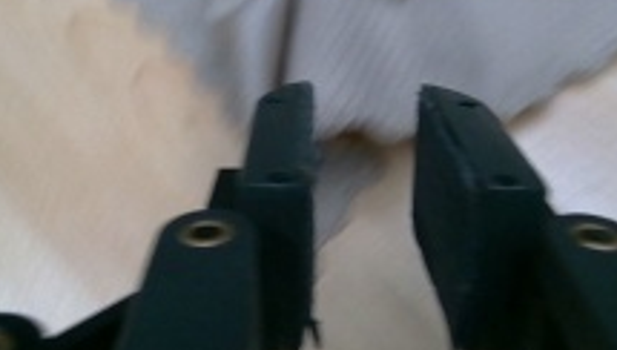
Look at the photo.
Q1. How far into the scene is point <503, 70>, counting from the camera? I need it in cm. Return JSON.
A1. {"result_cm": 13.3}

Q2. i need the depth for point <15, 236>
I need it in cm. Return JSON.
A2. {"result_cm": 14.7}

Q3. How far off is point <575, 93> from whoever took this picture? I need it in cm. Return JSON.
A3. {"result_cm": 14.0}

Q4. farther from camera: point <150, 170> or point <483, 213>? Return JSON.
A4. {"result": "point <150, 170>"}

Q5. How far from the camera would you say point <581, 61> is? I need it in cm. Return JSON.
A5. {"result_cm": 14.3}

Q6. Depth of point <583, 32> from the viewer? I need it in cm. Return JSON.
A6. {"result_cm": 14.7}

